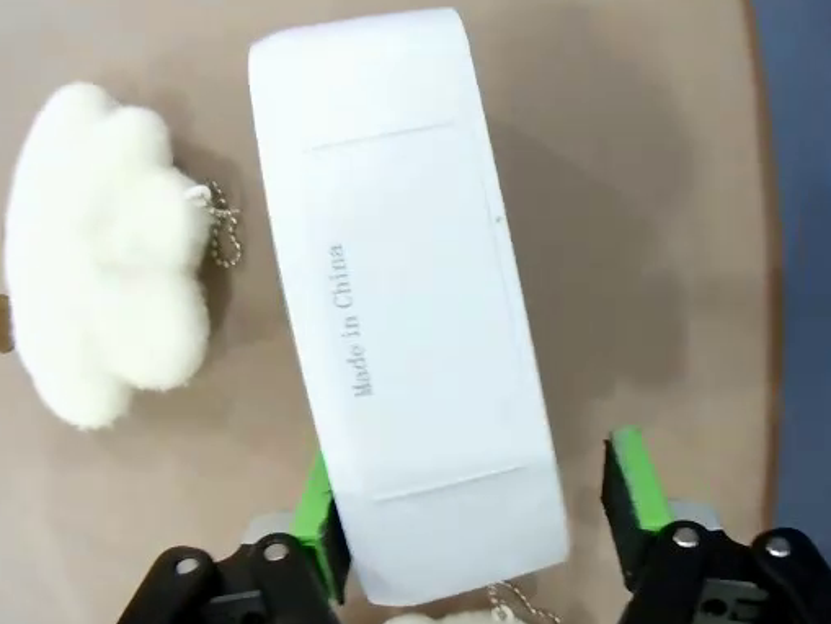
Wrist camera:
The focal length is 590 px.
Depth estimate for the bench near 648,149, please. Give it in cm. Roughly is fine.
roughly 19 centimetres
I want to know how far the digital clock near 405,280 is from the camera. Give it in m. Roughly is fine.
roughly 0.12 metres
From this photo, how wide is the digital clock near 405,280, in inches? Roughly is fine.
roughly 2 inches
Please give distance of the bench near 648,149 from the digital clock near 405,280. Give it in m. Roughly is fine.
roughly 0.11 metres
